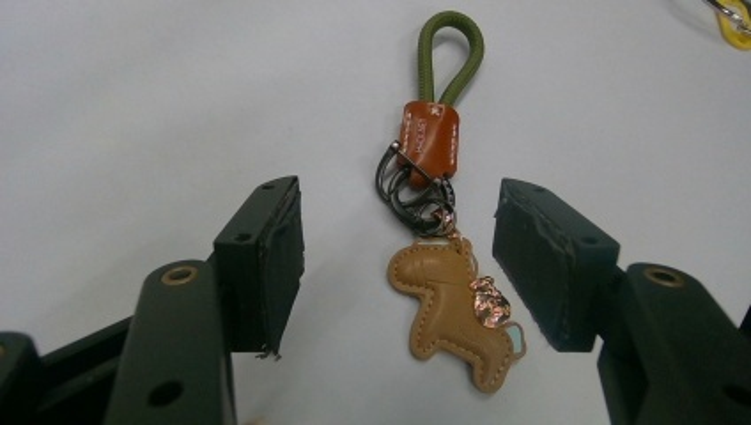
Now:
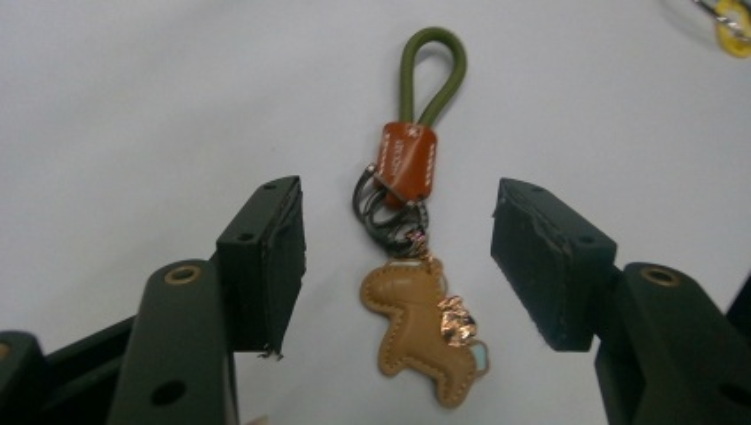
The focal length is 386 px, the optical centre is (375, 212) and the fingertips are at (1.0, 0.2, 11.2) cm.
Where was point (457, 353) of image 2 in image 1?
[493, 335]
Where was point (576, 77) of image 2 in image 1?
[589, 66]
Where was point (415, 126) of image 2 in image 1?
[437, 105]
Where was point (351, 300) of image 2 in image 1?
[377, 281]
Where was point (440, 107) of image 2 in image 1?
[459, 88]
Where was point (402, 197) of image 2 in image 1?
[429, 174]
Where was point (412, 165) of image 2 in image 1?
[436, 144]
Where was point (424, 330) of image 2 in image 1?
[457, 311]
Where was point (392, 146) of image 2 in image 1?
[414, 124]
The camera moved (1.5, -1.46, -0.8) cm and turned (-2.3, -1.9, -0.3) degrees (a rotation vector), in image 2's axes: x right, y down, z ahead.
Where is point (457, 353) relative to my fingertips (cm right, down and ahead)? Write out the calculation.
Same point in image 1: (493, 335)
Lens distortion: small
Corrected for the turn = (493, 335) rotated by (2.3, 1.9, 0.3) degrees = (505, 320)
Disparity in x = 505 - 457 = 48 px
Pixels from centre = 505 - 375 = 130 px
Depth = (focal length × move right - pixels from centre × move ahead) / disparity = (386 × 1.5 - 130 × (-0.8)) / 48 = (579 - (-104)) / 48 = 683 / 48 = 14.2 cm
Right of the camera = (x - centre x) × depth / focal length = (457 - 375) × 14.2 / 386 = 3.0 cm
Down from the camera = (y - centre y) × depth / focal length = (353 - 212) × 14.2 / 386 = 5.2 cm
Offset = (right, down, depth) - fingertips = (3.0, 5.2, 14.2) - (1.0, 0.2, 11.2) = (2.0, 5.0, 3.0) cm
If I closed now, would that point be between the fingertips? no
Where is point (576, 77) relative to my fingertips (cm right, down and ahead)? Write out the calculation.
Same point in image 1: (589, 66)
Lens distortion: small
Corrected for the turn = (589, 66) rotated by (2.3, 1.9, 0.3) degrees = (611, 46)
Disparity in x = 611 - 576 = 35 px
Pixels from centre = 611 - 375 = 236 px
Depth = (focal length × move right - pixels from centre × move ahead) / disparity = (386 × 1.5 - 236 × (-0.8)) / 35 = (579 - (-188.8)) / 35 = 767.8 / 35 = 21.9 cm
Right of the camera ≈ 11.5 cm
Down from the camera ≈ -7.8 cm
Offset = (right, down, depth) - fingertips = (11.5, -7.8, 21.9) - (1.0, 0.2, 11.2) = (10.5, -8.0, 10.7) cm
If I closed now, would that point be between the fingertips? no
